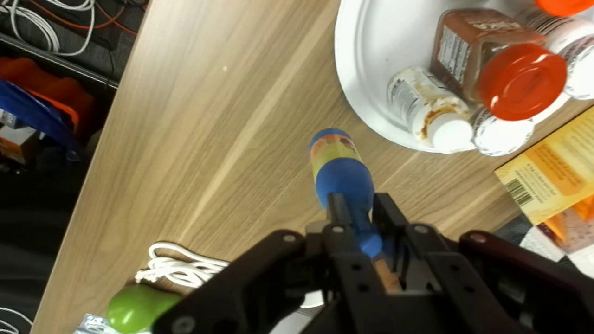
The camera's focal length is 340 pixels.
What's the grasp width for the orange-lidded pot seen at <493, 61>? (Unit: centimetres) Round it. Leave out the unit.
6
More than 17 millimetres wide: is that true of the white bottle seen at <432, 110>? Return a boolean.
true
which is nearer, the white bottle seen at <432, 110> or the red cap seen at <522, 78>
red cap
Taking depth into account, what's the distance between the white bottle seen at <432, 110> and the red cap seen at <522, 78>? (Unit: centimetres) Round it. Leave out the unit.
6
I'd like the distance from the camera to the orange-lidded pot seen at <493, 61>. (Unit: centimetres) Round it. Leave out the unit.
20
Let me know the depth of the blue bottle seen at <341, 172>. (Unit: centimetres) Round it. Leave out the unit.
18
